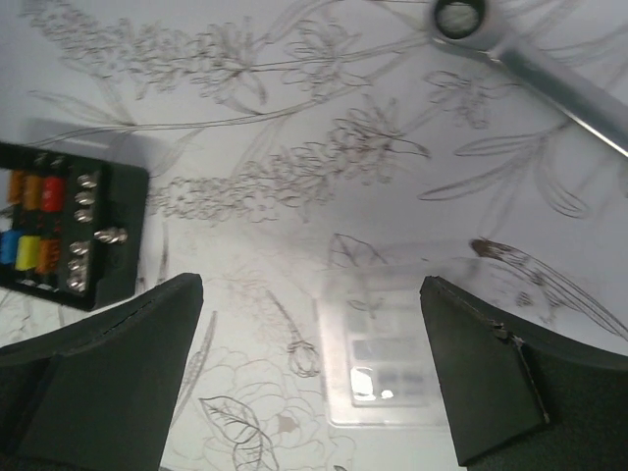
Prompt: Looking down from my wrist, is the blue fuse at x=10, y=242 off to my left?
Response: Yes

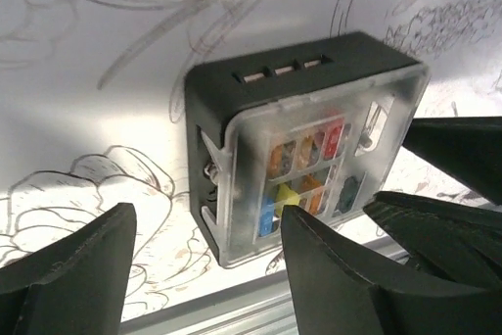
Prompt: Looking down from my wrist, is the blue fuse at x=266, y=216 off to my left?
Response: No

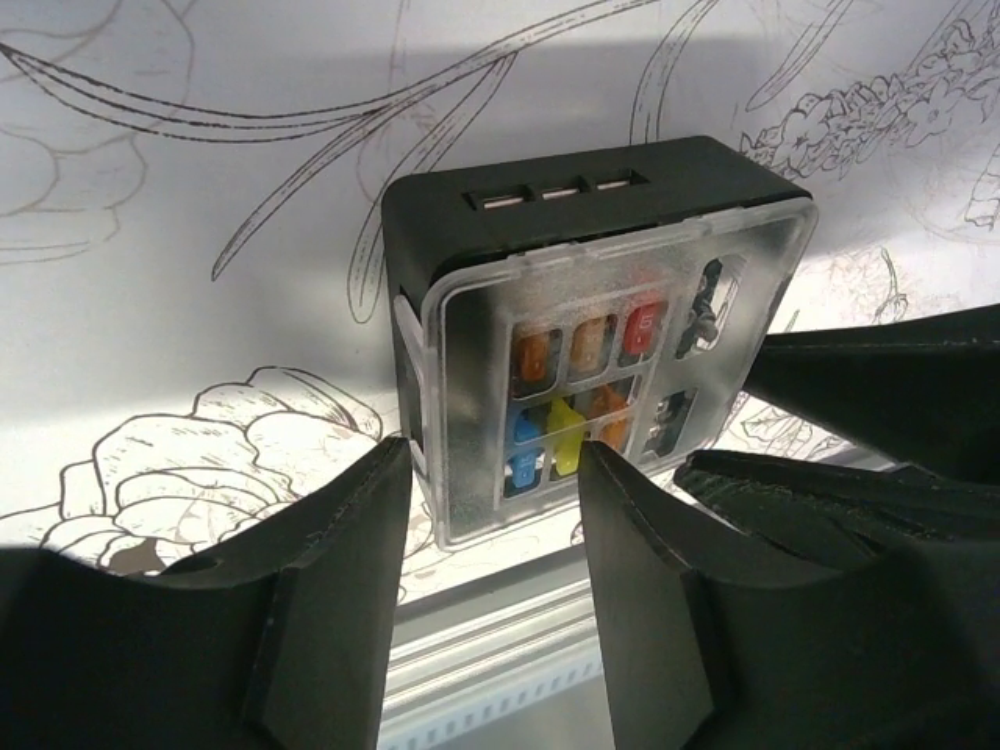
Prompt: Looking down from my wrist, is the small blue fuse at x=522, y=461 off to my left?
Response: No

